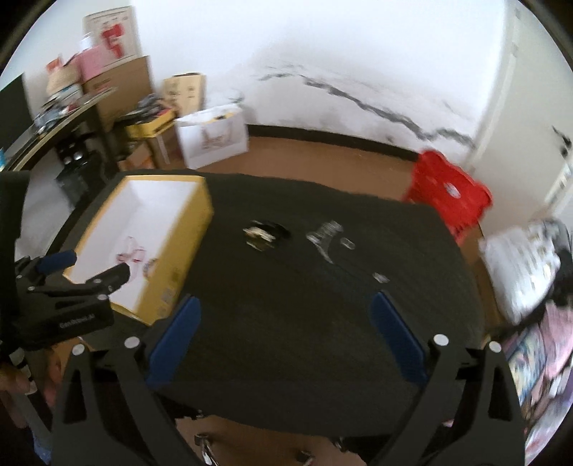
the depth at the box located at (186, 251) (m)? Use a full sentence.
The box located at (186, 251) has a depth from the camera of 0.41 m.
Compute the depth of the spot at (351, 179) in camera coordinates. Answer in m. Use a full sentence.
The z-distance from the camera to the spot at (351, 179) is 1.35 m.
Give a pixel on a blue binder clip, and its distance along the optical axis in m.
The camera can't see the blue binder clip from here.
